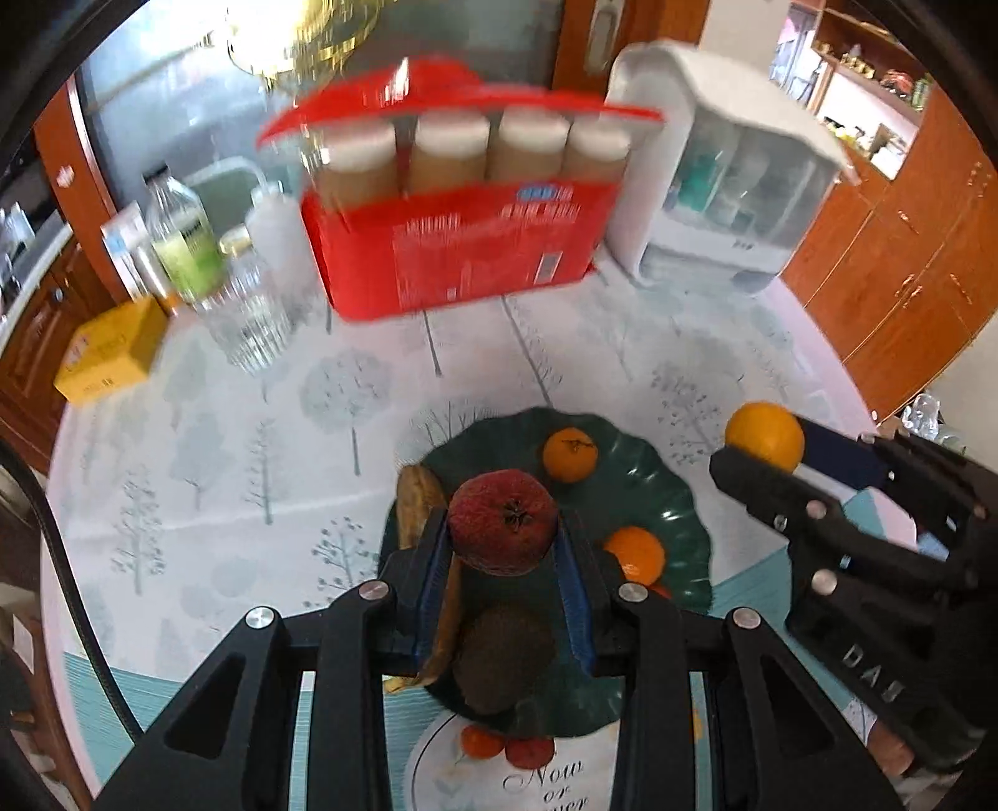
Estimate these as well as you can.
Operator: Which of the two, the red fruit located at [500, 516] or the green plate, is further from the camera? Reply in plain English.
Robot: I'd go with the green plate.
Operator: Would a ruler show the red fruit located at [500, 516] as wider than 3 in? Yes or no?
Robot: No.
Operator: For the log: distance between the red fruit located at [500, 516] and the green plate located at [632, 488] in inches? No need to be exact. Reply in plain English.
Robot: Best guess: 8 in.
